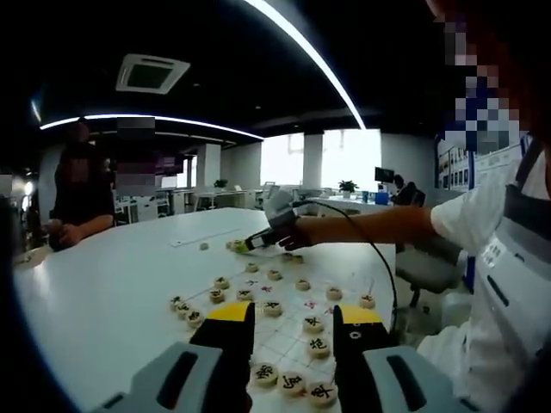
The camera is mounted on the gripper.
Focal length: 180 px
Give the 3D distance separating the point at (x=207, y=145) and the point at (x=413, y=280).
about 7.09 meters

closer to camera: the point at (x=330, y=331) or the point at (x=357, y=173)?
the point at (x=330, y=331)

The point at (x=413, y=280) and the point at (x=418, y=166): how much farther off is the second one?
about 2.74 meters

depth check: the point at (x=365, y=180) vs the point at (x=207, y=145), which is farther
the point at (x=207, y=145)

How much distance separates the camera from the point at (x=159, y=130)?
about 3.83 meters

